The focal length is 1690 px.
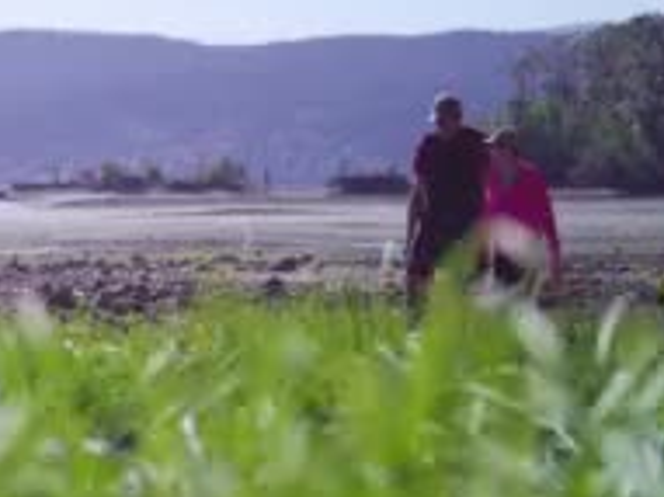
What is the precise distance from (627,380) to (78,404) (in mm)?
1733

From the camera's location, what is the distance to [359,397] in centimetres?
362

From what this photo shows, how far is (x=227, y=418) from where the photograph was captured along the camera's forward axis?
4.66 m

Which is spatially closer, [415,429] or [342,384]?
[415,429]

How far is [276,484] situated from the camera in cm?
332

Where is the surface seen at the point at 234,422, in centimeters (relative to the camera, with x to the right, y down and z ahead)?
(-25, 44, 438)

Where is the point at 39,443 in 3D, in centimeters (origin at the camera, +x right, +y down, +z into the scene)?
(-66, 44, 383)

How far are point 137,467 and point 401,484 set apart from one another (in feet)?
2.65

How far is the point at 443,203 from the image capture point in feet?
41.7

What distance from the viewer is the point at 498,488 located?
11.6ft

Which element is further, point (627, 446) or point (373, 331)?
point (373, 331)

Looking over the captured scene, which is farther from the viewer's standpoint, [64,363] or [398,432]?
[64,363]

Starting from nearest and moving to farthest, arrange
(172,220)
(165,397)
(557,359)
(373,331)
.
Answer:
1. (557,359)
2. (165,397)
3. (373,331)
4. (172,220)

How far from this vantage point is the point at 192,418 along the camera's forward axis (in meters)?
4.52

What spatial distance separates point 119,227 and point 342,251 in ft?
52.4

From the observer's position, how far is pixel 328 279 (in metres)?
23.3

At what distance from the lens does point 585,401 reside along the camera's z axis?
16.8ft

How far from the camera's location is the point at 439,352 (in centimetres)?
370

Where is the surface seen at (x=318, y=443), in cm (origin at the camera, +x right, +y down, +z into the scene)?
(-4, 45, 404)

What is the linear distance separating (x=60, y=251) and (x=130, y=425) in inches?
1132

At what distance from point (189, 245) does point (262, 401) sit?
31.0 m

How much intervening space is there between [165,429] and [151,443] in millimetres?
338

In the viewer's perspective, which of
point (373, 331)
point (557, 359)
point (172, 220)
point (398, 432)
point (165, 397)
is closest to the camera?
point (398, 432)
